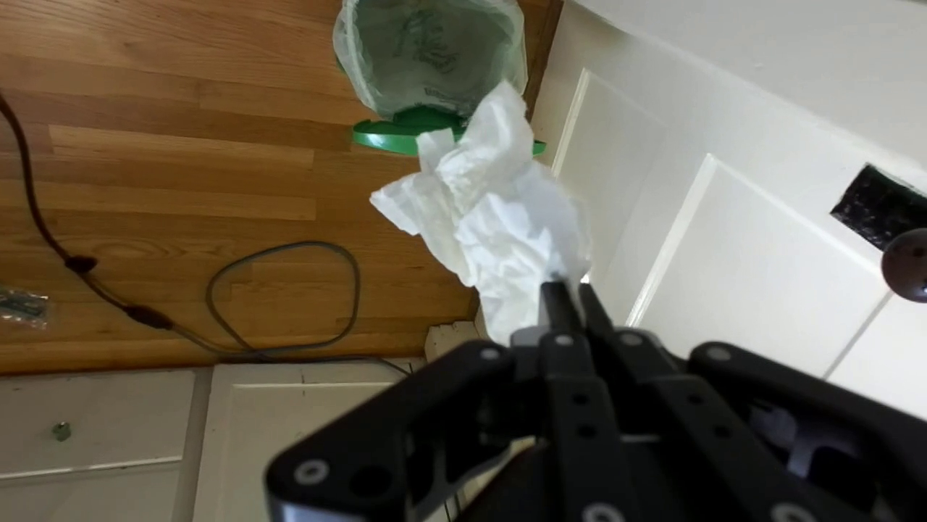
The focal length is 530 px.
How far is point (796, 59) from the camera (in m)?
0.424
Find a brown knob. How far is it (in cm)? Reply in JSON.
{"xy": [908, 265], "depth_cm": 41.0}
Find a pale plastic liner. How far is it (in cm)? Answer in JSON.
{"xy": [450, 46], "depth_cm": 98.1}
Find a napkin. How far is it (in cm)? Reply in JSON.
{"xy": [500, 210], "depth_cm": 17.5}
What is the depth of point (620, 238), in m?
0.887
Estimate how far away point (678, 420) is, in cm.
9.2
